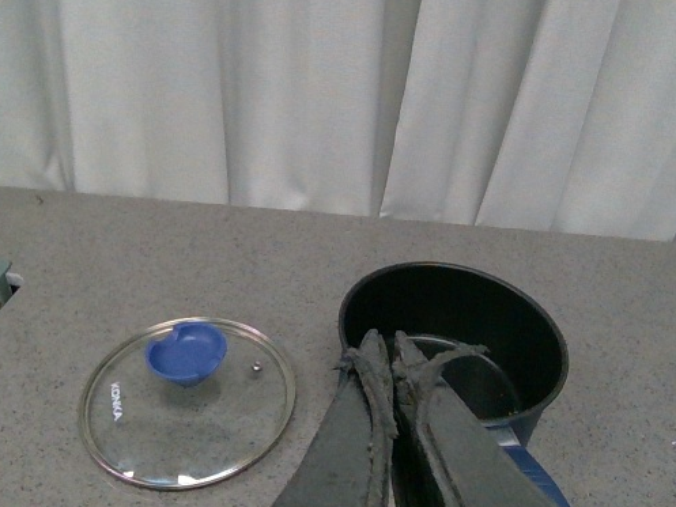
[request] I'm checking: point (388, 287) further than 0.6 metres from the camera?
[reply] no
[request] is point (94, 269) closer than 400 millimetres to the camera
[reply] no
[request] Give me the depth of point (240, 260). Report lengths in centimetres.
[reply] About 60.7 centimetres from the camera.
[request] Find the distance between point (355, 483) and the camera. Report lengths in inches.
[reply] I'd say 2.5 inches.
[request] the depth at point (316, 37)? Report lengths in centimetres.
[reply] The camera is 57.5 centimetres from point (316, 37).
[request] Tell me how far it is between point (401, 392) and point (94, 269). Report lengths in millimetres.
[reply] They're about 562 millimetres apart.
